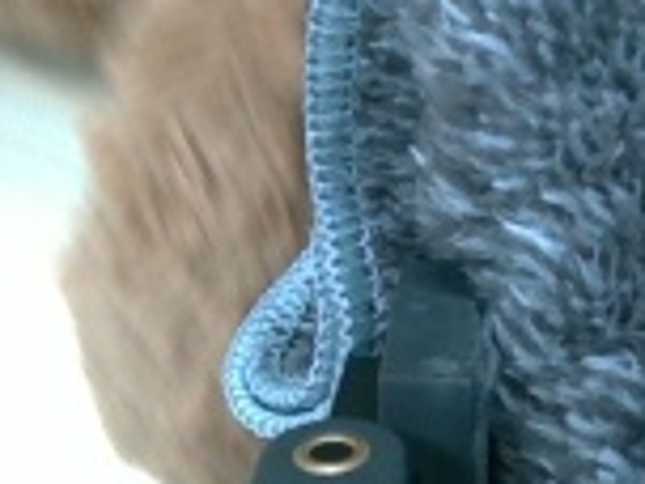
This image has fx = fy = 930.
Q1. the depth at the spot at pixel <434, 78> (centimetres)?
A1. 8.5 centimetres

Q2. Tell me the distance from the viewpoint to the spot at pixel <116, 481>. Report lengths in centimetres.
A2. 20.0 centimetres

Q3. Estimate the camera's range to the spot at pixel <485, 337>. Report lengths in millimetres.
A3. 85 millimetres

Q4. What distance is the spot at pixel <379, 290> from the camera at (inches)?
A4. 3.9 inches

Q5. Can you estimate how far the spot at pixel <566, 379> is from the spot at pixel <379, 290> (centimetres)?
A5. 2.4 centimetres

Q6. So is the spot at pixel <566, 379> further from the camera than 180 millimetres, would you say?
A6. nope

